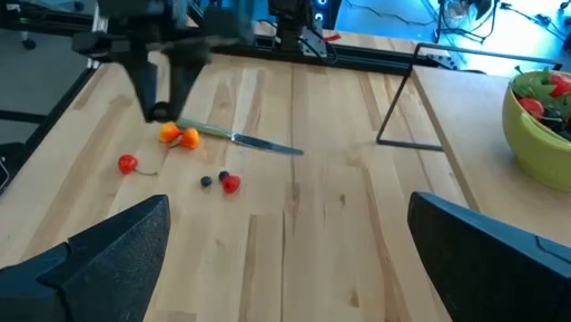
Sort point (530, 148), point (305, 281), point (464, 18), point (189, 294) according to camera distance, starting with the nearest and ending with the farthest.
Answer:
point (530, 148) → point (189, 294) → point (305, 281) → point (464, 18)

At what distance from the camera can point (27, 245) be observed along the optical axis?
0.392 meters

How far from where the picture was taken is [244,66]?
733mm

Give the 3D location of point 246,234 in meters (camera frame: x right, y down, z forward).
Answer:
(-0.049, 0.091, 0.450)

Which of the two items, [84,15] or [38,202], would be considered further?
[84,15]

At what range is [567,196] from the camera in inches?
14.29

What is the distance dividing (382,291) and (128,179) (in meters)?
0.351

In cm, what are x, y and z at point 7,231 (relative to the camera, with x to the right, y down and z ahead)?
(-32.4, 8.2, 40.0)

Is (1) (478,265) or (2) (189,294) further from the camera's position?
(2) (189,294)

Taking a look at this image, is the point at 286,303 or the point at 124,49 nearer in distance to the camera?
the point at 124,49

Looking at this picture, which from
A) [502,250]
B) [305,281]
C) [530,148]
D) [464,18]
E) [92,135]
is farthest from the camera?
[464,18]

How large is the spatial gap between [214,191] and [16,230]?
0.237 meters

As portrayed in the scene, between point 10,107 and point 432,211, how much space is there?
221.0 centimetres

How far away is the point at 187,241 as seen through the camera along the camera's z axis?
429mm

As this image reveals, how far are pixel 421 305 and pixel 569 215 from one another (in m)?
0.172

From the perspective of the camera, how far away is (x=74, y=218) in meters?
0.425

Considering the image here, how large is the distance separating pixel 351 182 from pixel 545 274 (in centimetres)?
47.5

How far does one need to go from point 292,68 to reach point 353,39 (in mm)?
202

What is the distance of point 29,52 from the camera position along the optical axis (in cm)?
212.0

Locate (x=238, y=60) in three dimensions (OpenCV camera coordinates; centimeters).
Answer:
(-9.8, -20.8, 74.5)

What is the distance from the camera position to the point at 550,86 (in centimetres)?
37.2

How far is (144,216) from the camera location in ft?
0.284

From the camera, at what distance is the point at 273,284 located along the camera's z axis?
0.409 m
